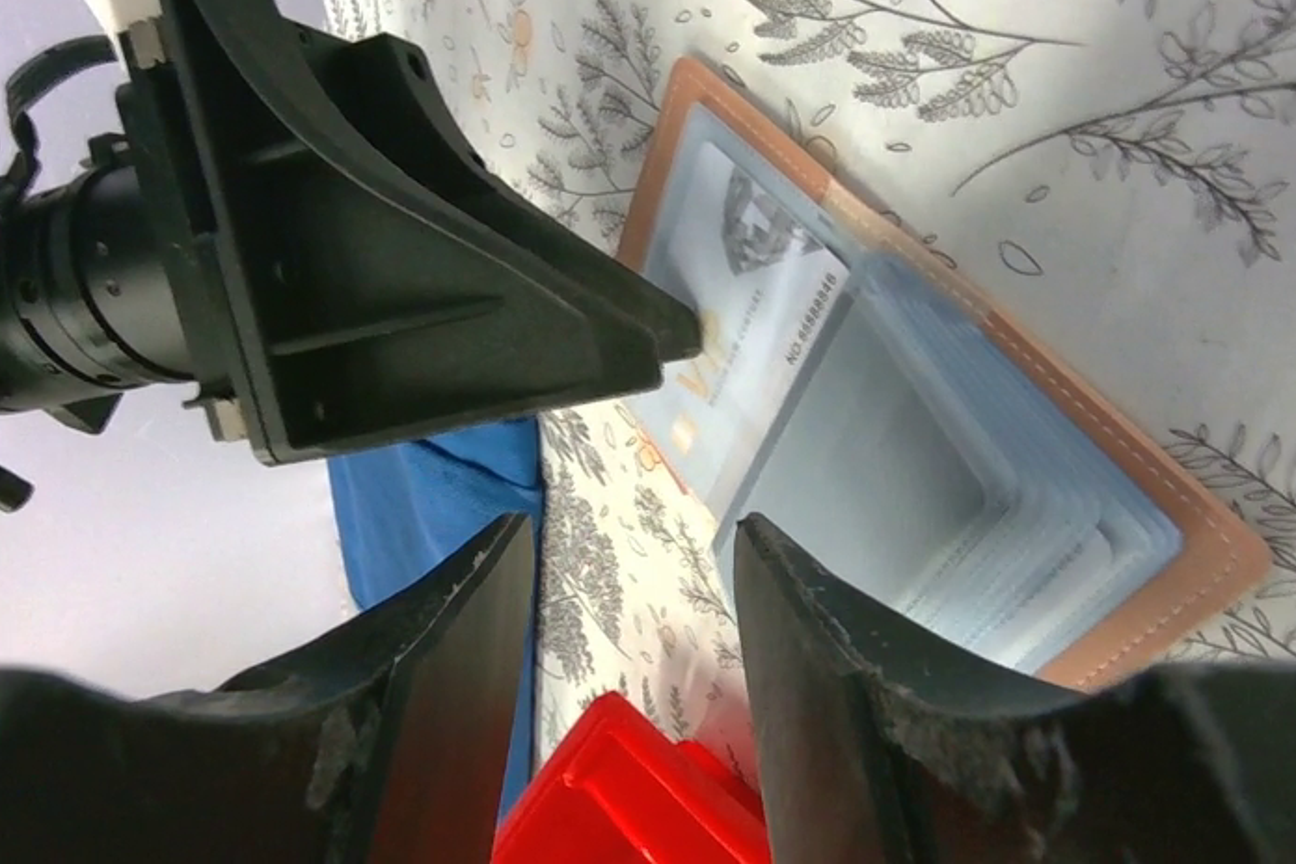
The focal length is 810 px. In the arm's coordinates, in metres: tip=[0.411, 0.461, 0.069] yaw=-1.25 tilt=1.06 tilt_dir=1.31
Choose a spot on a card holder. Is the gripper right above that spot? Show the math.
Card holder: pixel (1216, 567)
Spot straight below the gripper: (807, 467)
Error right in the image: about 0.072 m
Error up in the image: about 0.007 m (measured in the arm's xy plane; from this camera angle, the point appears below the landing spot)
Image right, in the arm's axes = (cos(yaw), sin(yaw)) = (cos(-1.25), sin(-1.25)) = (0.315, -0.949)
Image up, in the arm's axes = (-sin(yaw), cos(yaw)) = (0.949, 0.315)
Move = error right * image right + error up * image up = 0.072 * (0.315, -0.949) + 0.007 * (0.949, 0.315) = (0.029, -0.066) m
New position = tip + move = (0.411, 0.461) + (0.029, -0.066) = (0.440, 0.395) m
Length of the move = sqrt(0.029^2 + (-0.066)^2) = 0.072 m
Lined up (within 0.02 m)? 0.072 >= 0.02, so no
